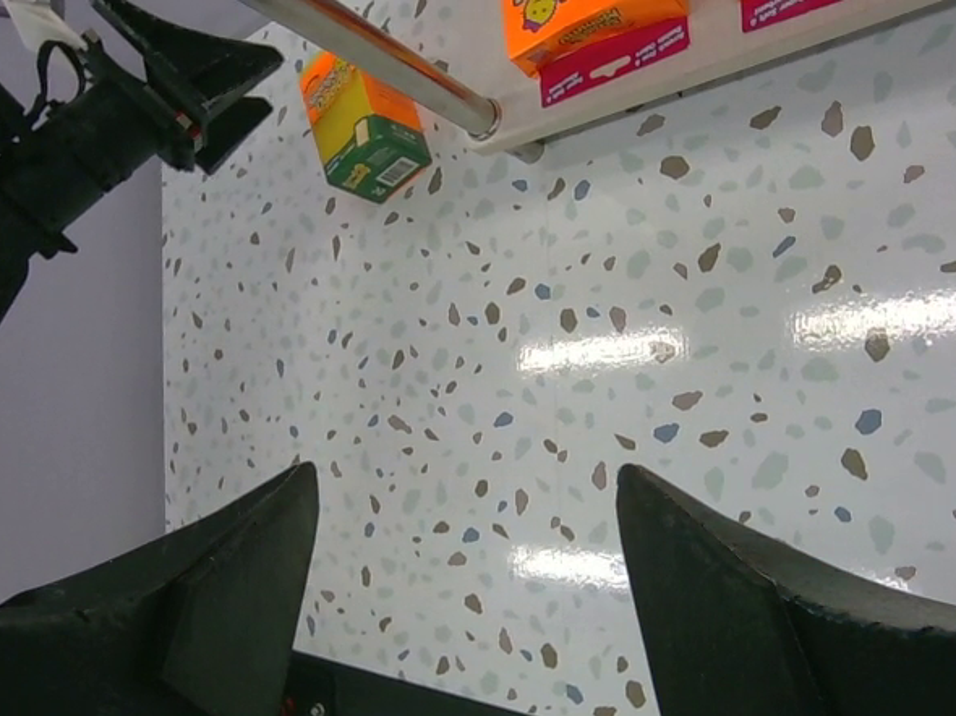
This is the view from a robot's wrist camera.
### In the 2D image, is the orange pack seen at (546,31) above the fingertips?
Yes.

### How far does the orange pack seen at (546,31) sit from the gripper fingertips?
Distance is 0.338m.

